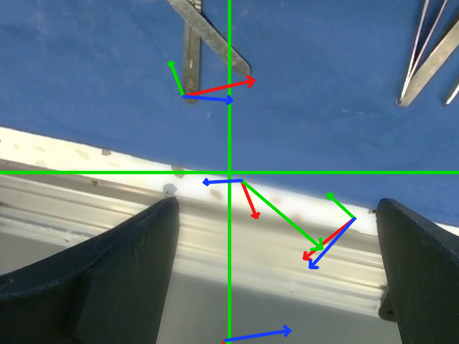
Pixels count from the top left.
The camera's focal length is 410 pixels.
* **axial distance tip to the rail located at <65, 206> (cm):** 13.8
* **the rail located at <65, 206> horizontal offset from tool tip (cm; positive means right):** -21.1
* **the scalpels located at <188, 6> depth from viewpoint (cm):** 23.7
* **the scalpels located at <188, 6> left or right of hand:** left
